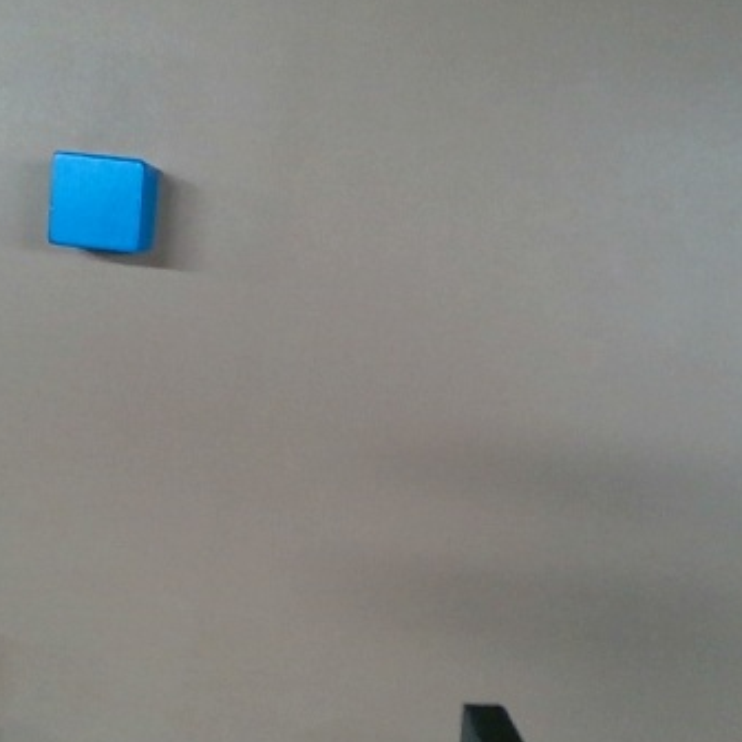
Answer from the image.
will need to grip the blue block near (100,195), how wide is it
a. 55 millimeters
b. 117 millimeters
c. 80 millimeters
a
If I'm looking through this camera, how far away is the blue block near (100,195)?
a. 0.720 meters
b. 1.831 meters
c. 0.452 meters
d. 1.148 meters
c
